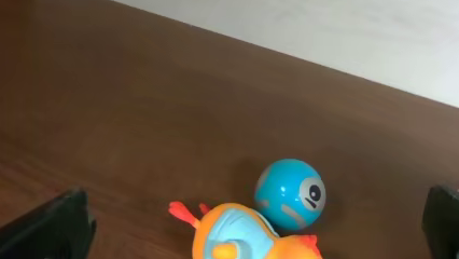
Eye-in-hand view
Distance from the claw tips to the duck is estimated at 15.1 cm.
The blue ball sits 18.9 cm from the gripper's fingertips.
